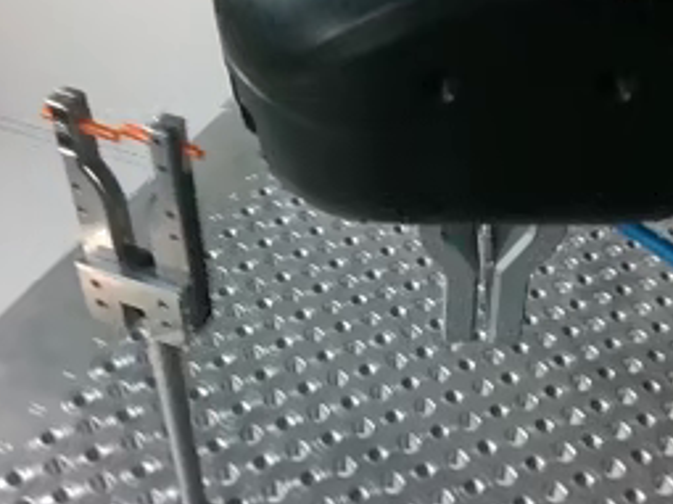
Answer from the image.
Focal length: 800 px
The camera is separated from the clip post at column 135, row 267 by 215mm.
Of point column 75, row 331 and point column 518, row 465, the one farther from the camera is point column 75, row 331.
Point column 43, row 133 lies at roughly 1765mm from the camera.
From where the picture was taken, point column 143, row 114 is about 1610mm away.
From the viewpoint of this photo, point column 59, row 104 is 191mm away.
